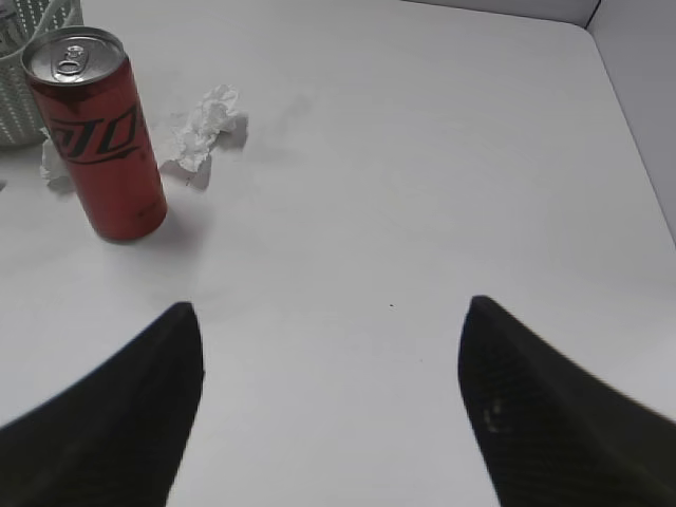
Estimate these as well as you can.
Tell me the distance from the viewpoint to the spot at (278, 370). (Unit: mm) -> 325 mm
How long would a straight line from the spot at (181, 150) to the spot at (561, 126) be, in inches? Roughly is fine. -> 14 in
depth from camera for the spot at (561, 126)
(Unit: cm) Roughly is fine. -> 50 cm
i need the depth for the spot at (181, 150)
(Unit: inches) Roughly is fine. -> 16 in
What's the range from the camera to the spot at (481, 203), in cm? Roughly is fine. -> 43 cm
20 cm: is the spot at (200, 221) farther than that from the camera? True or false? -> true
